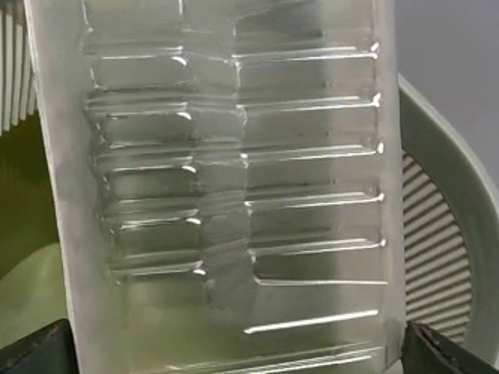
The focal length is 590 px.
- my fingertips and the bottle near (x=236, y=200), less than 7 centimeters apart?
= Yes
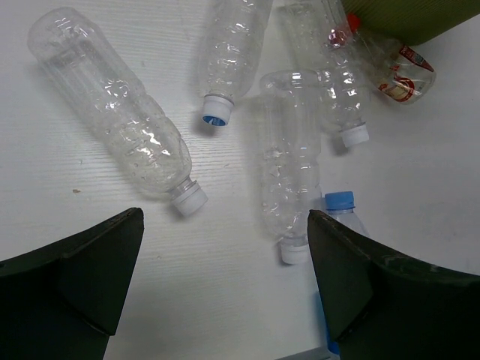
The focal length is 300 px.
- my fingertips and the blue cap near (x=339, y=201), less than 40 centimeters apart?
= Yes
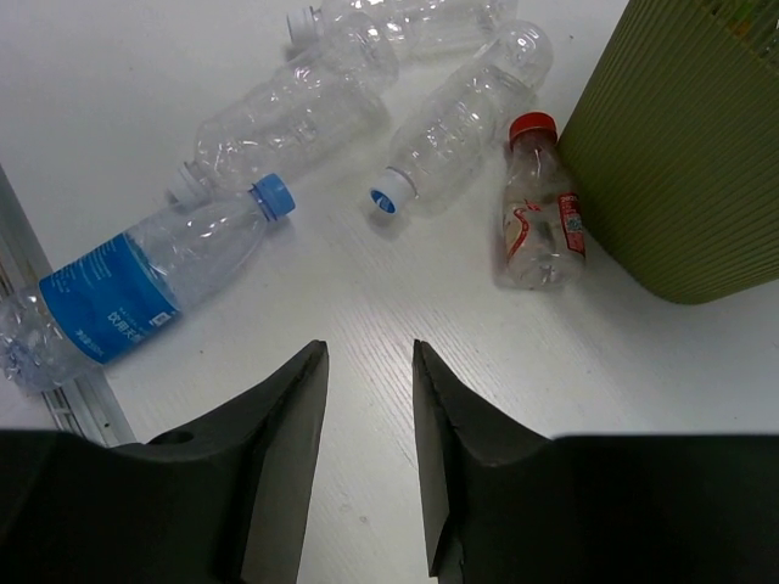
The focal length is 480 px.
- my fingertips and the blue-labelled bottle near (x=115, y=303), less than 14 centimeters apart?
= No
